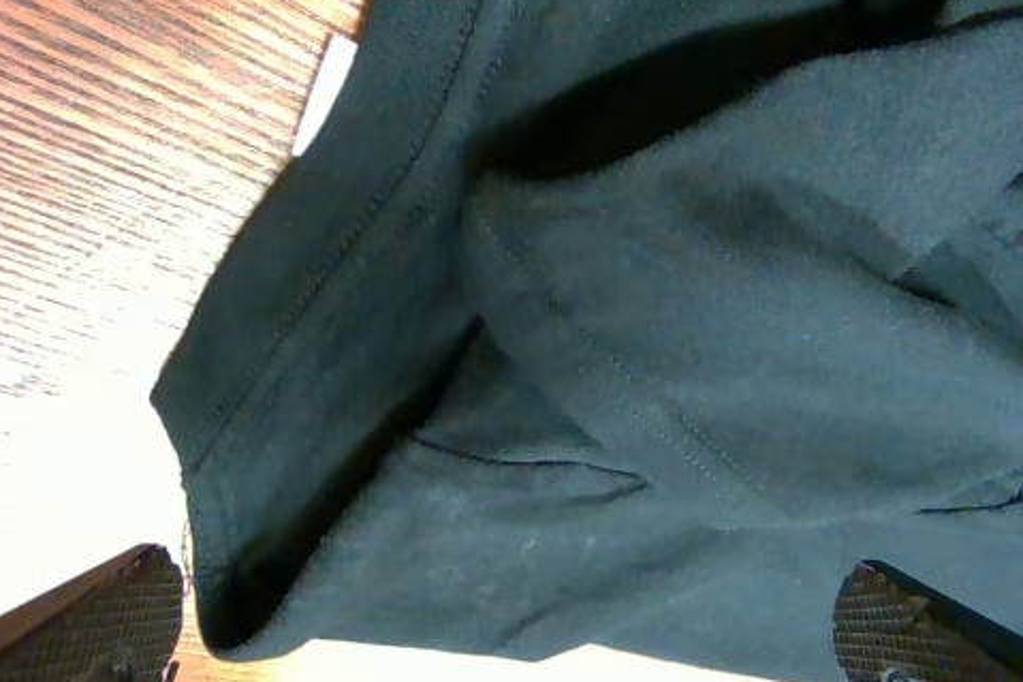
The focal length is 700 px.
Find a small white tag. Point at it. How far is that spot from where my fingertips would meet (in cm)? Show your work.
Where the fingertips would meet: at (507, 586), depth ≈ 9.5 cm
Small white tag: at (323, 90), depth ≈ 13.9 cm
Ahead = object depth − fingertip depth = 13.9 − 9.5 = 4.4 cm
Right of the fingertips ≈ -3.7 cm
Down from the fingertips ≈ -8.4 cm
Straight-line distance = √(ahead² + right² + down²) = √(4.4² + (-3.7)² + (-8.4)²) = 10.2 cm
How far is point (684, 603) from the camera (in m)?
0.235
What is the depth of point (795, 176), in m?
0.145
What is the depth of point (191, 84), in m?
0.135
